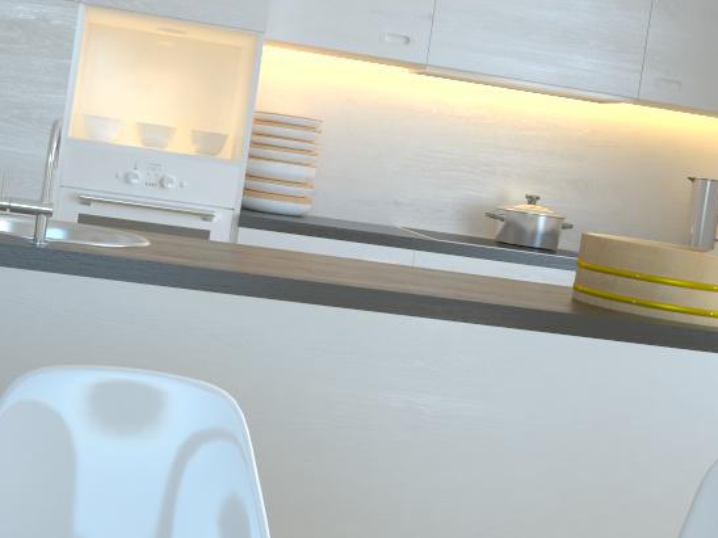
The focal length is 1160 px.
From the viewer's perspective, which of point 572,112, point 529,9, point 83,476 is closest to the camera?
point 83,476

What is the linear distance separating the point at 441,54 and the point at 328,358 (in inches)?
88.5

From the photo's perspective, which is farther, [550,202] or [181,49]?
[550,202]

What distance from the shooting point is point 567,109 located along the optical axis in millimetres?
4591

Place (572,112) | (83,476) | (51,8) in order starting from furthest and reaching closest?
(572,112) → (51,8) → (83,476)

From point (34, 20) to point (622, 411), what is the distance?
2.31m

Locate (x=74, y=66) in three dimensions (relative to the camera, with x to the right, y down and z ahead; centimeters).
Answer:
(-91, -64, 363)

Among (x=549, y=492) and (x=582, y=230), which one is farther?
(x=582, y=230)

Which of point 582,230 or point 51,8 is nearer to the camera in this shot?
point 51,8

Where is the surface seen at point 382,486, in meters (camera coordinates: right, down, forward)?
(0.04, 0.38, 2.08)

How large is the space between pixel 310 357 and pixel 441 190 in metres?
2.57

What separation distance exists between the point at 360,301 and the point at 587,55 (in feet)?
7.97

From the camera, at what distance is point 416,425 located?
2.08m

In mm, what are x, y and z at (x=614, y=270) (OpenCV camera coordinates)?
(505, 2, 2321)

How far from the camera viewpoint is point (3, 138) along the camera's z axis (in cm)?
359

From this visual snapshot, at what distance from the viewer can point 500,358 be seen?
210 centimetres

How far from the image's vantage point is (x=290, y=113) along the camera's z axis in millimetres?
4363

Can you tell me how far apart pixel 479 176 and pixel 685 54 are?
89 cm

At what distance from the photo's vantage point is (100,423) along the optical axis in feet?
4.17

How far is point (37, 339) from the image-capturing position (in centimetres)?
193

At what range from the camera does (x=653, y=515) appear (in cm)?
220

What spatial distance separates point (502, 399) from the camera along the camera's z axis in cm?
211

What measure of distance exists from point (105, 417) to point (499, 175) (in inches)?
135
